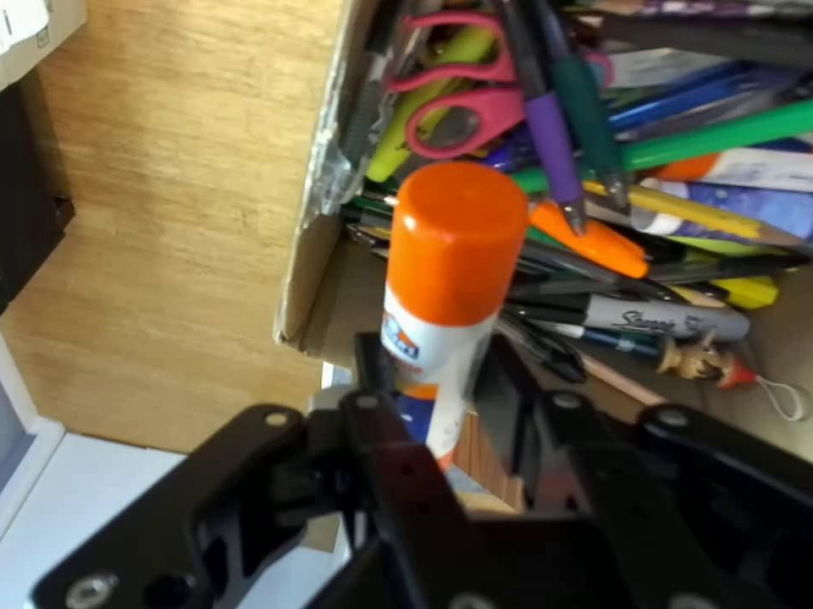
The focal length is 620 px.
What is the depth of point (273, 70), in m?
1.341
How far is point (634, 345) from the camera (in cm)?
29.5
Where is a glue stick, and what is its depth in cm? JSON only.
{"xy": [460, 225], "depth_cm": 12.0}
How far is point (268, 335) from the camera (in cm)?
197.7
